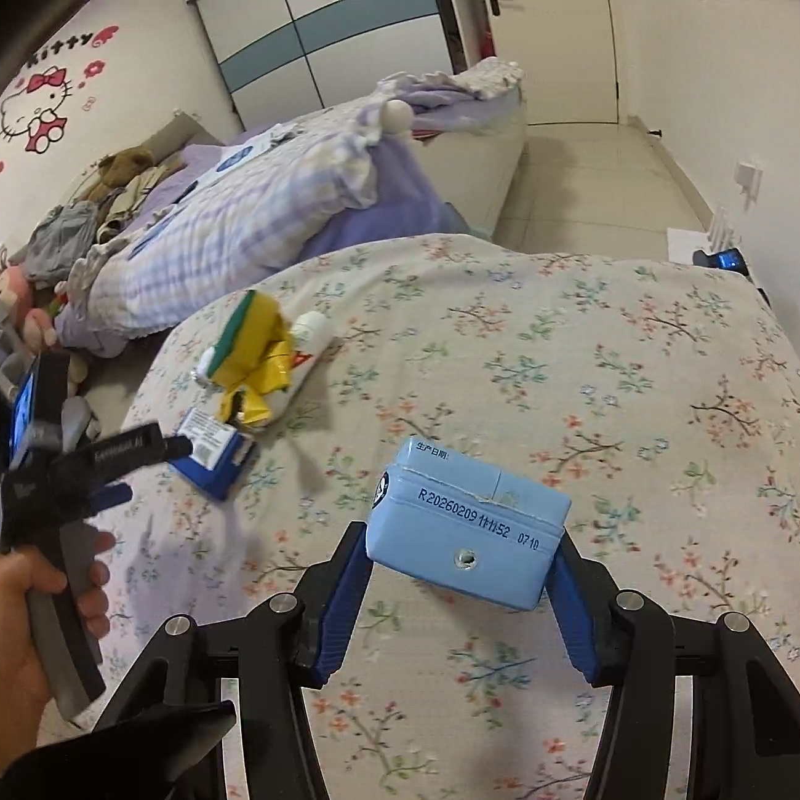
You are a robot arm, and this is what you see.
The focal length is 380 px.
<question>What's the minimum gripper opening that fits around the light blue carton?</question>
<answer>Looks like 3.5 cm.</answer>
<question>how long the light blue carton in real life</question>
<answer>Roughly 5.2 cm at its longest.</answer>
<question>Depth of the flowered cloth from the viewer?</question>
<answer>24.3 cm from the camera.</answer>
<question>Guess how far the light blue carton is from the lens.</question>
<answer>It's roughly 9.9 cm from the lens.</answer>
